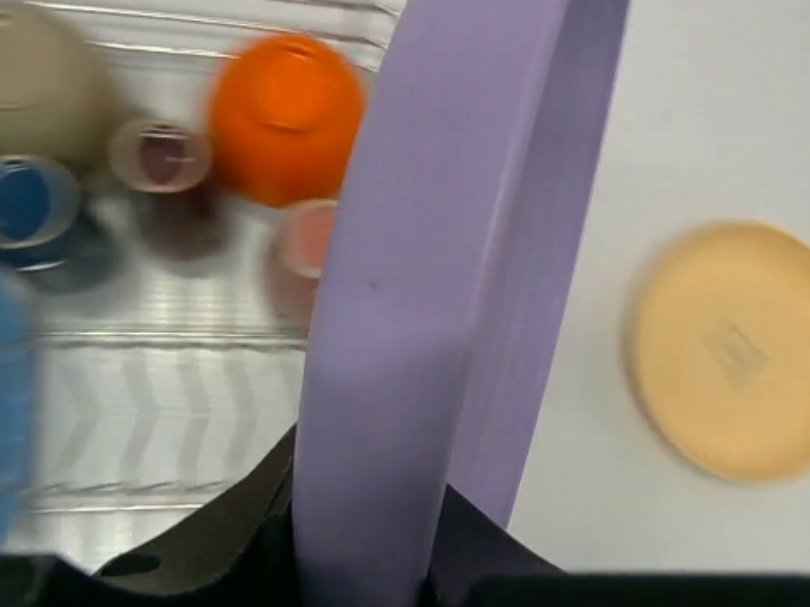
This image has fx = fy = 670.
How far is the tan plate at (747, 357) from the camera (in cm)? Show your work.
Physical size ≈ 20.5 cm
Opposite edges: (746, 223), (746, 479)
Size in pixels = 479 - 223 = 256 px
Depth = focal length · physical size / size in pixels = 670 · 20.5 / 256 = 53.7 cm
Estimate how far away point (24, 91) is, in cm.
36.9
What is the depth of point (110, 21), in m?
0.468
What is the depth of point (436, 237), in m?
0.074
